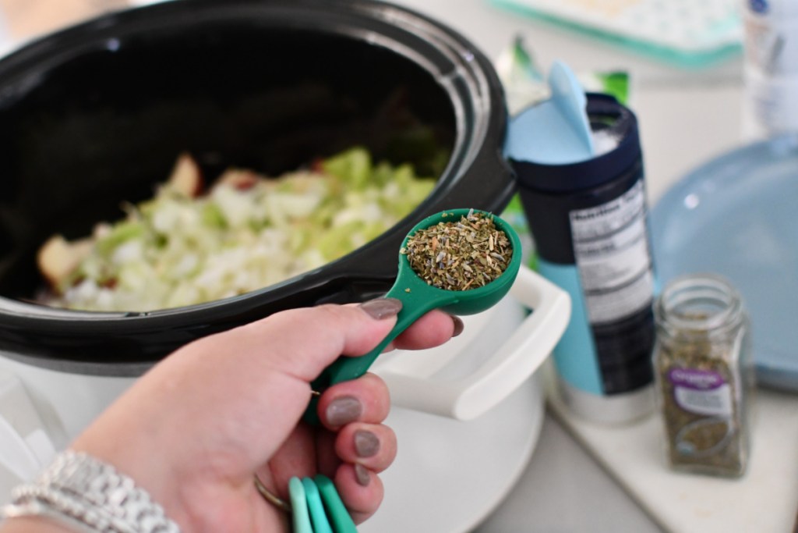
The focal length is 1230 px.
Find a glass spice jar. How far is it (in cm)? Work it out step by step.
Position in the image: (703, 374)
Opposite edges: (697, 274), (711, 474)
Span in pixels = sqrt((711 - 697)**2 + (474 - 274)**2) = 200 px
Physical span ~ 9.8 cm
Depth = focal length * physical span / span in pixels = 1230 * 9.8 / 200 = 60.3 cm
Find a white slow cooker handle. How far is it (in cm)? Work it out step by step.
Position in the image: (497, 365)
Opposite edges: (418, 410), (569, 300)
Span in pixels = sqrt((569 - 418)**2 + (410 - 300)**2) = 187 px
Physical span ~ 8.3 cm
Depth = focal length * physical span / span in pixels = 1230 * 8.3 / 187 = 54.6 cm
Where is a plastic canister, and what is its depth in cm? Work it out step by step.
Position in the image: (597, 262)
Opposite edges: (587, 94), (613, 421)
Span in pixels = sqrt((613 - 587)**2 + (421 - 94)**2) = 328 px
Physical span ~ 16.2 cm
Depth = focal length * physical span / span in pixels = 1230 * 16.2 / 328 = 60.8 cm
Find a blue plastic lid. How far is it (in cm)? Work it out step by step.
Position in the image: (572, 159)
Opposite edges: (506, 156), (637, 136)
Span in pixels = sqrt((637 - 506)**2 + (156 - 136)**2) = 133 px
Physical span ~ 6.3 cm
Depth = focal length * physical span / span in pixels = 1230 * 6.3 / 133 = 58.3 cm
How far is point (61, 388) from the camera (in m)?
0.548
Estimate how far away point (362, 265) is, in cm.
51.9
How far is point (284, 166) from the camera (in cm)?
83.5
